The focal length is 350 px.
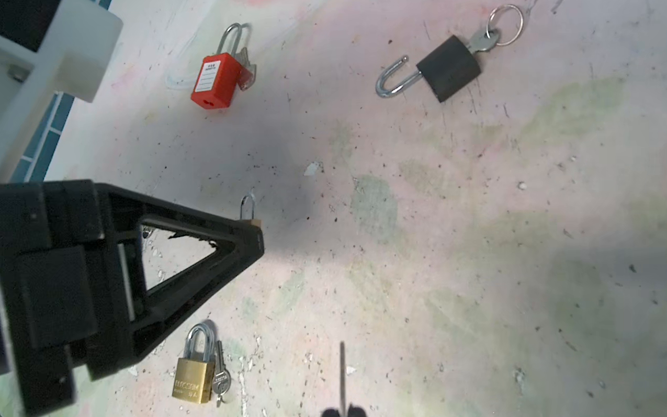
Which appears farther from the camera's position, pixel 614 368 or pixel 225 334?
pixel 225 334

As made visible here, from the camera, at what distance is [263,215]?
285 mm

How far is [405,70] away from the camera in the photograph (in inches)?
9.89

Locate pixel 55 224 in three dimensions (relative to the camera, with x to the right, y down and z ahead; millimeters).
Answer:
(-85, 5, 110)

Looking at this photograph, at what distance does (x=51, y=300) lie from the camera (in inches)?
4.06

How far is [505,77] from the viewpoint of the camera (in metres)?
0.209

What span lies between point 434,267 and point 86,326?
16.0 cm

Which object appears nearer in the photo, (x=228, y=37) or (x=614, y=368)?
(x=614, y=368)

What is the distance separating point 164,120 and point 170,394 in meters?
0.285

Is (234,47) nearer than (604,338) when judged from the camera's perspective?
No

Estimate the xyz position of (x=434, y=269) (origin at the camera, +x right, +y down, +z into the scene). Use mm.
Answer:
(57, 33, 197)

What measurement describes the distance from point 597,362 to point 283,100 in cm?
27.4

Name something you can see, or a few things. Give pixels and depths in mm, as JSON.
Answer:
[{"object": "key", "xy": [220, 381], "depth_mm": 255}]

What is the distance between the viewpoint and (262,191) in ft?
0.967

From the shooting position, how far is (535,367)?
158 mm

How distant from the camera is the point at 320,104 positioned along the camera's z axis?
0.288 meters

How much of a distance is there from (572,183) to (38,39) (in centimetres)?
23.3

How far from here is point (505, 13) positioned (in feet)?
0.728
